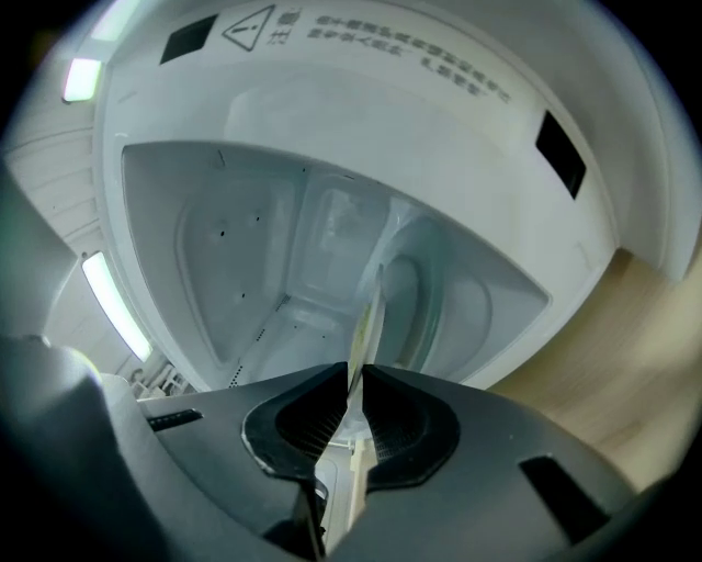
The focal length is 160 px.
Question: Check whether the distance from the camera to the spot at pixel (294, 350) is below 56 centimetres. Return a boolean.
Answer: True

Question: How much farther away does the spot at pixel (339, 290) sit than the spot at pixel (366, 371) in centimetres?
Answer: ~25.6 centimetres

Question: Using depth, how far is the spot at pixel (294, 350) from the spot at pixel (352, 299) in centimetres?
Answer: ~15.5 centimetres

